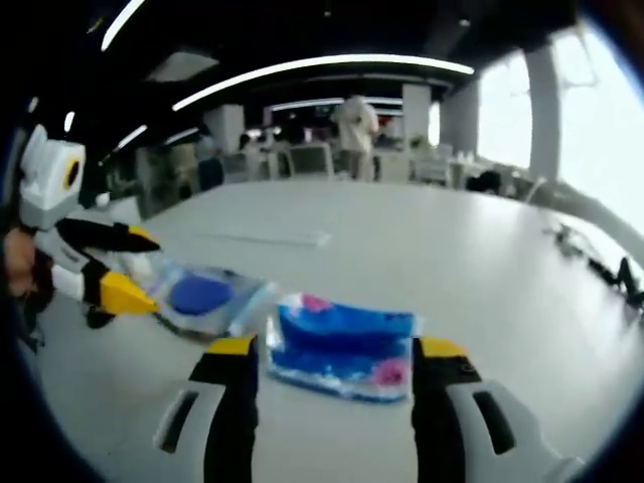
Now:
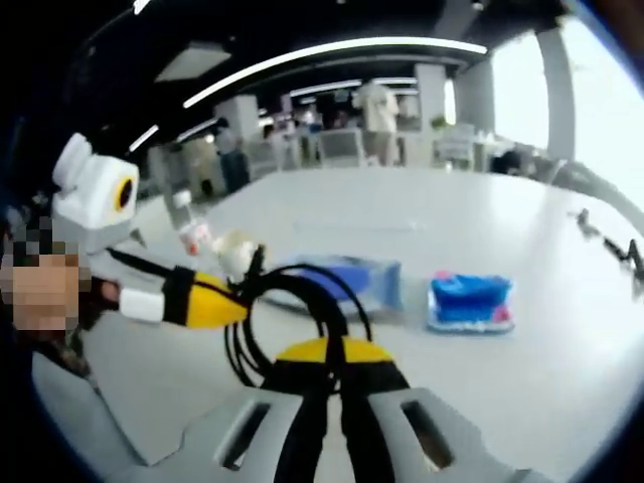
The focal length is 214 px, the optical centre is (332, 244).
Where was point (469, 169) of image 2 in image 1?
[446, 191]
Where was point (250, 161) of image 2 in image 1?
[224, 170]
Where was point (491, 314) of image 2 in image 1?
[373, 370]
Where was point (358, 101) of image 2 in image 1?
[334, 117]
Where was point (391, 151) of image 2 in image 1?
[365, 169]
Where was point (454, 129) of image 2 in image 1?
[432, 149]
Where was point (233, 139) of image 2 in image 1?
[212, 147]
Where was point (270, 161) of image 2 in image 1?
[243, 172]
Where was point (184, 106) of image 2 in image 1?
[173, 108]
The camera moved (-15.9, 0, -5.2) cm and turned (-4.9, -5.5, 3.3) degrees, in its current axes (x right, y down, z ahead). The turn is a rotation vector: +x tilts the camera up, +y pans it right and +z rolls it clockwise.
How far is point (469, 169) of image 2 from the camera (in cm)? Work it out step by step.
Same point in image 1: (446, 191)
Lens distortion: too large to triangulate
Depth by eye ~ 249.7 cm
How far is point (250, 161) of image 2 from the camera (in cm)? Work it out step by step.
Same point in image 1: (224, 170)
Lens distortion: too large to triangulate
Depth by eye ~ 270.8 cm
